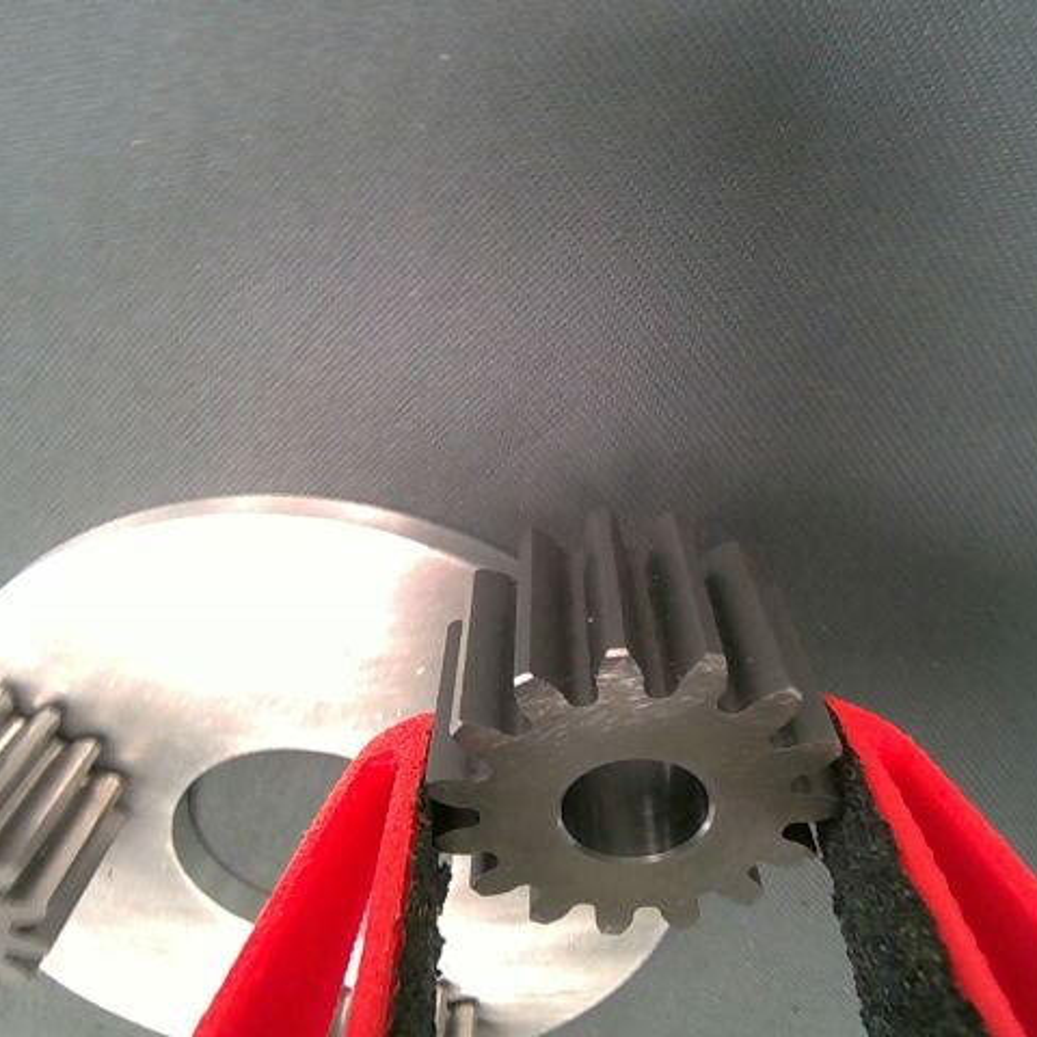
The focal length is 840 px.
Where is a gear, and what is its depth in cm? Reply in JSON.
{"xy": [631, 755], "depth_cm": 7.9}
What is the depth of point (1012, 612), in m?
0.136
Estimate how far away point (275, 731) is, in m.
0.138
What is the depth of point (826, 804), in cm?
8.3
